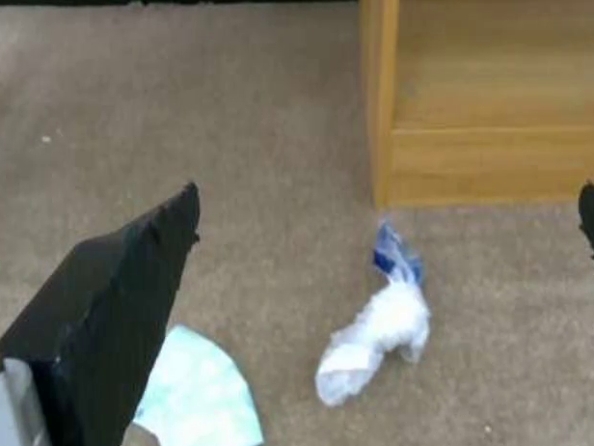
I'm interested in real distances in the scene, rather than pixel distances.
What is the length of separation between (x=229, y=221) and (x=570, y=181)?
42.9 cm

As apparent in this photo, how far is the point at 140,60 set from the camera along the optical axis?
856 millimetres

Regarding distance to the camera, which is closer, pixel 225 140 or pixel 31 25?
pixel 225 140

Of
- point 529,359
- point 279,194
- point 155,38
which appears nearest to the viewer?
point 529,359

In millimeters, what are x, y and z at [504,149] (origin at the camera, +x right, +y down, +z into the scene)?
(249, -66, 533)

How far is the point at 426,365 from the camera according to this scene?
454 millimetres

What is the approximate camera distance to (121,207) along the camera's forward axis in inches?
24.89

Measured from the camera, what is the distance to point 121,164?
2.244 ft

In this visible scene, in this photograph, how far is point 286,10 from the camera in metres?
0.95

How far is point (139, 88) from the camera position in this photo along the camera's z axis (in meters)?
0.80

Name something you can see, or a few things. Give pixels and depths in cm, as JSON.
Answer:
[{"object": "crumpled white tissue", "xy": [378, 331], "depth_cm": 42.2}, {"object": "pale blue paper", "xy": [199, 403], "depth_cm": 44.3}]

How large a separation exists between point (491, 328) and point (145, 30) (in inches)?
29.95

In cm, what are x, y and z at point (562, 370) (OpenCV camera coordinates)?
(26.1, 10.9, 43.3)

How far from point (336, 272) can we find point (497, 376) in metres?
0.19

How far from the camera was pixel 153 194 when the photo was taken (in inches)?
25.36

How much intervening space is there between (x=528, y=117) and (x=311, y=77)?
1.215 ft

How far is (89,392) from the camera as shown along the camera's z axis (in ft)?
0.27
